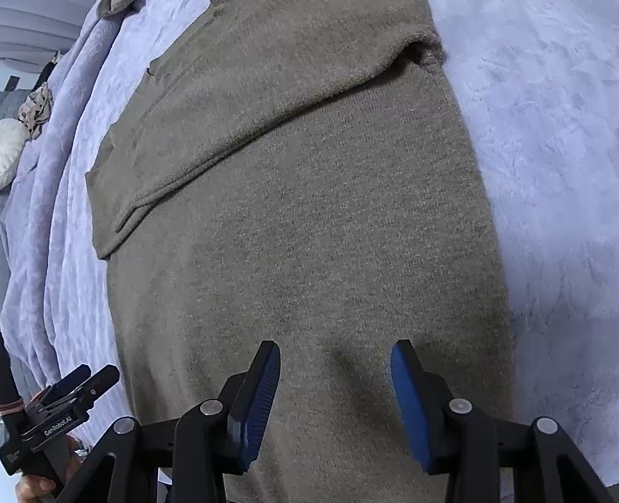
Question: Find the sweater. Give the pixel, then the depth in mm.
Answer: <302, 230>, 172 mm

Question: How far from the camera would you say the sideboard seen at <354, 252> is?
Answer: no sideboard in view

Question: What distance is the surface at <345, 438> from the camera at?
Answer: 151 mm

